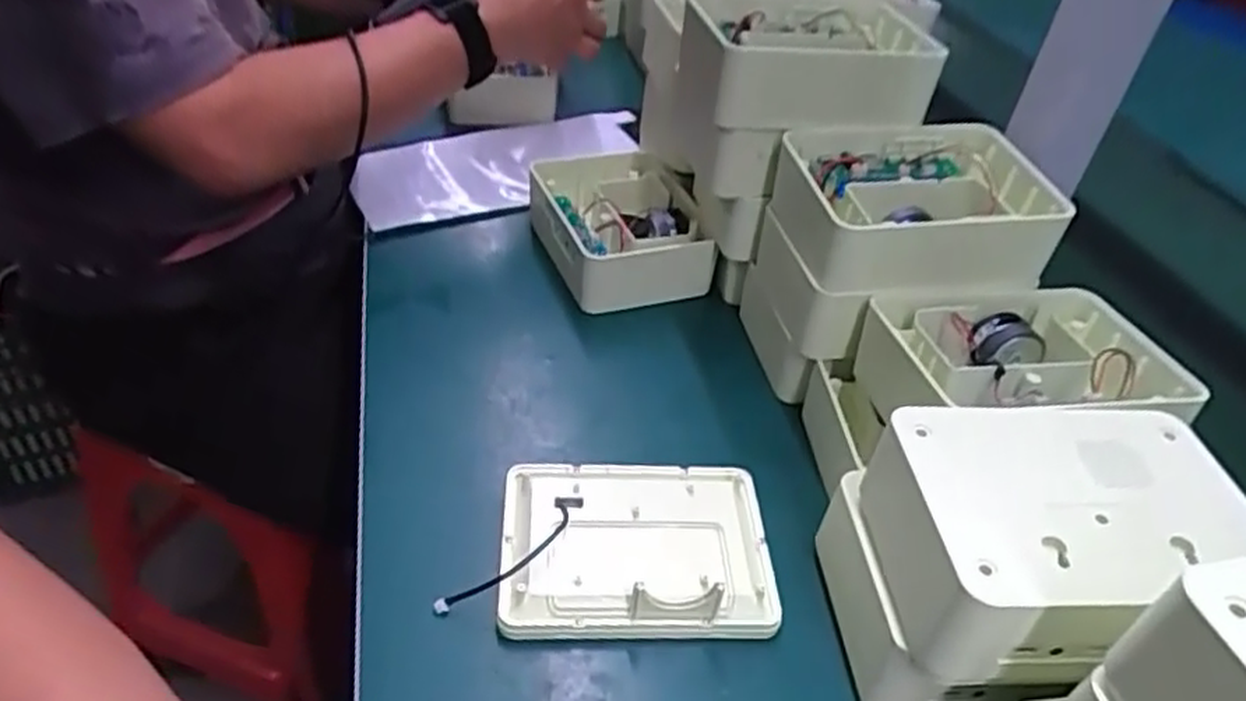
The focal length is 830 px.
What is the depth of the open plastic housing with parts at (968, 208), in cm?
49.6
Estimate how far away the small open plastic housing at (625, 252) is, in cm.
63.1
